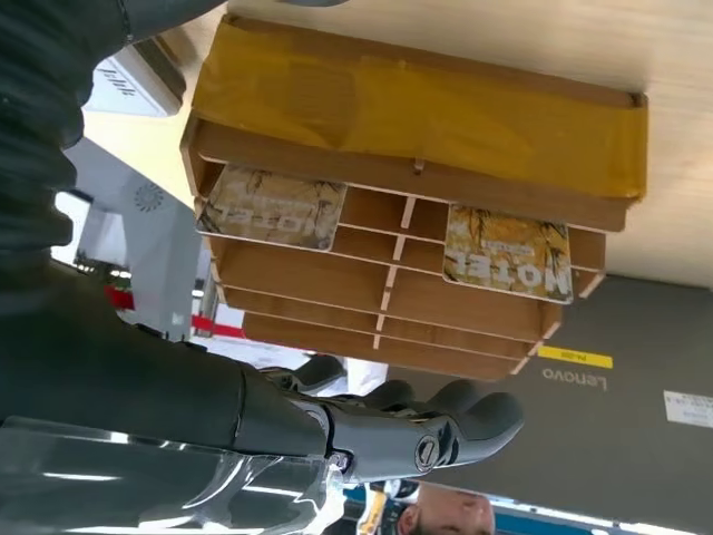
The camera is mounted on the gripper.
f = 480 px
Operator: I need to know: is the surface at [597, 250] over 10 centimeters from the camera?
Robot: Yes
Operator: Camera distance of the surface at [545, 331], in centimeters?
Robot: 25.9 centimeters
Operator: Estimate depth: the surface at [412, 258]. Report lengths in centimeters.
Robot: 23.6 centimeters
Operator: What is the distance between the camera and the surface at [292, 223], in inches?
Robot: 7.7 inches
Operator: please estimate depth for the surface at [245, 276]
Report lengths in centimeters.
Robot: 28.2 centimeters
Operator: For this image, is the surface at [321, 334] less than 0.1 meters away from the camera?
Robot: No
